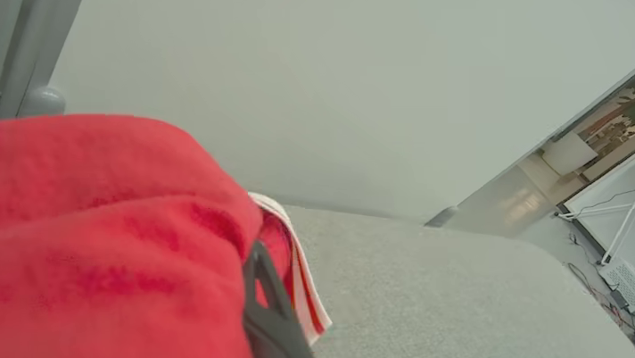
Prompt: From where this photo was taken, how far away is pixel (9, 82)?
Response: 391 millimeters

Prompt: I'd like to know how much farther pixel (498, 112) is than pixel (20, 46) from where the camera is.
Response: 493 millimeters

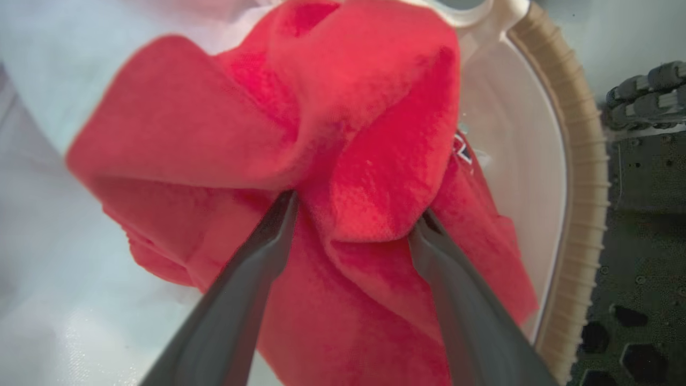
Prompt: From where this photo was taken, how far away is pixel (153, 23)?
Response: 114 millimeters

